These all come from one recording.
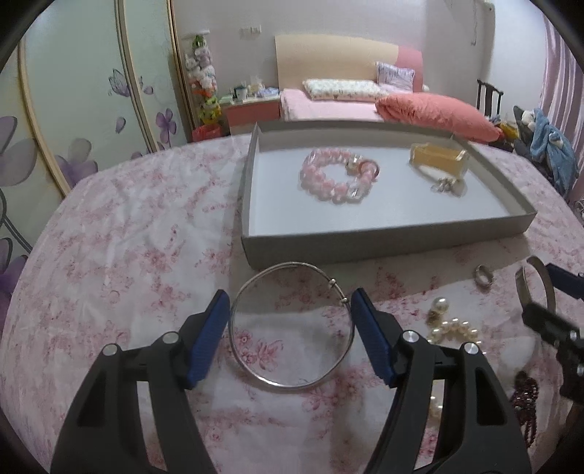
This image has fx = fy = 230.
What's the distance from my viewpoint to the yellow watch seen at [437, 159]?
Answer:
The distance between the camera and the yellow watch seen at [437, 159] comes out to 219 mm.
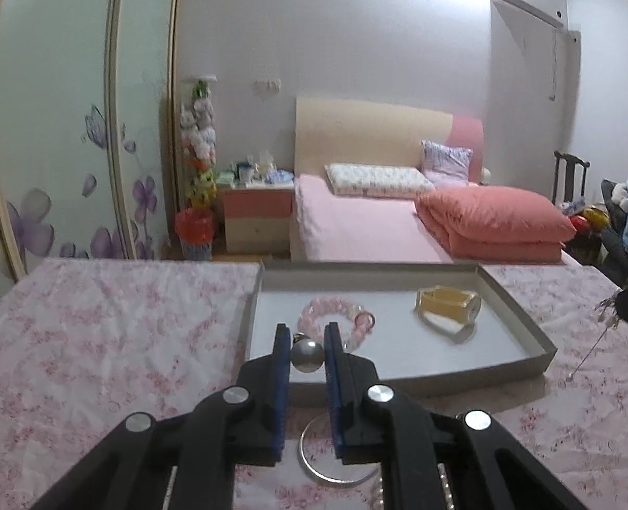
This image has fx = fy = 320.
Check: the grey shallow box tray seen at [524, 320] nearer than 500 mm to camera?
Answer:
Yes
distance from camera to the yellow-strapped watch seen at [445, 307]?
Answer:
The camera is separated from the yellow-strapped watch seen at [445, 307] by 357 mm.
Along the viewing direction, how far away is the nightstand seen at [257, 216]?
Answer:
The depth of the nightstand seen at [257, 216] is 2006 mm.
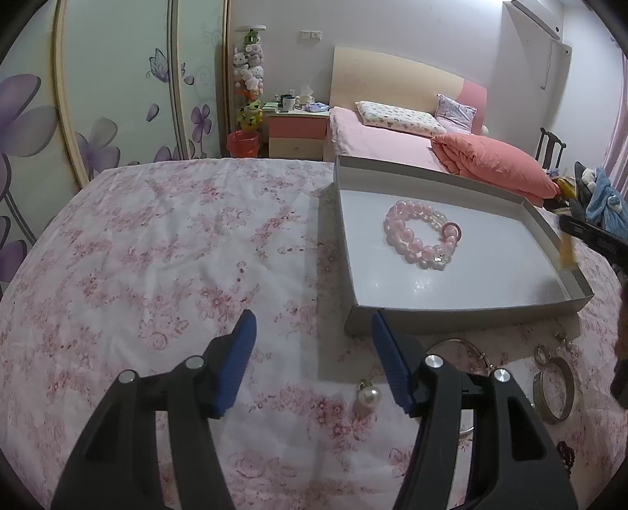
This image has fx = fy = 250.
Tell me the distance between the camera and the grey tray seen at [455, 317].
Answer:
The photo places the grey tray seen at [455, 317] at a depth of 138 mm.
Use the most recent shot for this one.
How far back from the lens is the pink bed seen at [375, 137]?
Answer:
In camera coordinates, the pink bed seen at [375, 137] has a depth of 1339 mm.
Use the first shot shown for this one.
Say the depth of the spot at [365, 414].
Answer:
In camera coordinates, the spot at [365, 414] has a depth of 90 mm.
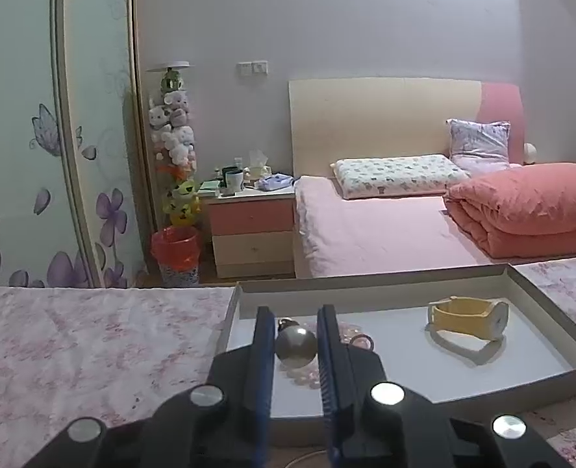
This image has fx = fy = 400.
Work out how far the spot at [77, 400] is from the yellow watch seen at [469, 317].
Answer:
The spot at [77, 400] and the yellow watch seen at [469, 317] sit about 370 mm from each other.
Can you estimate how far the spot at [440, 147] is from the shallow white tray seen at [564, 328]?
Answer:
The segment joining the shallow white tray seen at [564, 328] and the spot at [440, 147] has a length of 2097 mm.
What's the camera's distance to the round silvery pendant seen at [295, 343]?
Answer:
The depth of the round silvery pendant seen at [295, 343] is 126 mm.
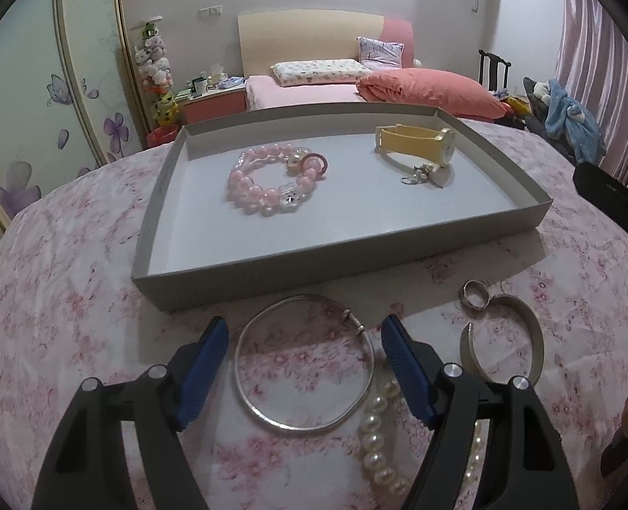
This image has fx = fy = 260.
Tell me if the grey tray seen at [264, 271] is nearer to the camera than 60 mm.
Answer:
No
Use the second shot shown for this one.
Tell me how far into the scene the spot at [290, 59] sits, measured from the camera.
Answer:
The distance between the lens and the spot at [290, 59] is 1917 mm.
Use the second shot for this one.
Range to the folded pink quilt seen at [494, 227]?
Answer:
In camera coordinates, the folded pink quilt seen at [494, 227] has a depth of 1163 mm.
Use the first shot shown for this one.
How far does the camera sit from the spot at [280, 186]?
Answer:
The spot at [280, 186] sits 223 mm from the camera.
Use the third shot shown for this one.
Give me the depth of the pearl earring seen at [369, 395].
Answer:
The depth at the pearl earring seen at [369, 395] is 126 mm.
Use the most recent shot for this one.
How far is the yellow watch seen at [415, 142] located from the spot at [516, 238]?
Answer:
The segment joining the yellow watch seen at [415, 142] and the spot at [516, 238] has a length of 129 mm.
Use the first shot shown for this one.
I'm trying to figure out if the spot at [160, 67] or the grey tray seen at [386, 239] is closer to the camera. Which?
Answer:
When the spot at [160, 67] and the grey tray seen at [386, 239] are compared by distance to the camera, the closer is the grey tray seen at [386, 239].
